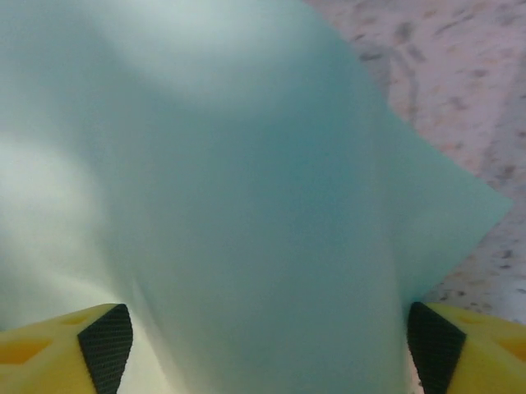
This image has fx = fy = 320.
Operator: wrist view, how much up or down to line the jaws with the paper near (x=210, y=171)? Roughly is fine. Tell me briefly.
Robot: I'd say 4 centimeters up.
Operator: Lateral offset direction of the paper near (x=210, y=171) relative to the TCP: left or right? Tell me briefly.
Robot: Left, that's it.
